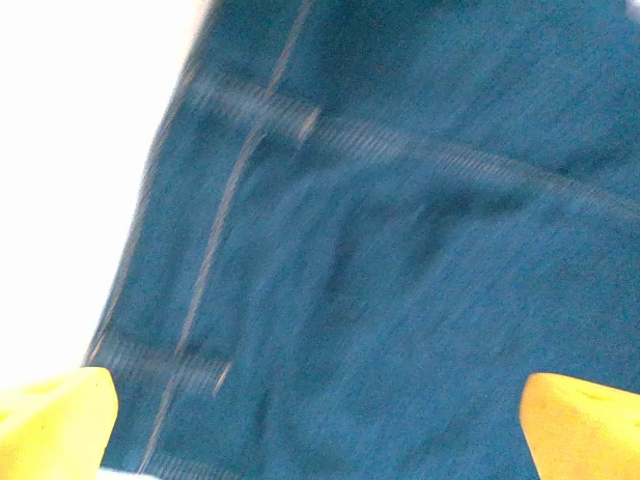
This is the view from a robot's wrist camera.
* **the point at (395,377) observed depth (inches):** 9.4
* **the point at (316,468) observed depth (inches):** 9.0
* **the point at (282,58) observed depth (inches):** 7.9
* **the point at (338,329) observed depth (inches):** 8.8
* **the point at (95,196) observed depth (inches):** 7.2
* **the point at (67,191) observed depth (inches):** 7.1
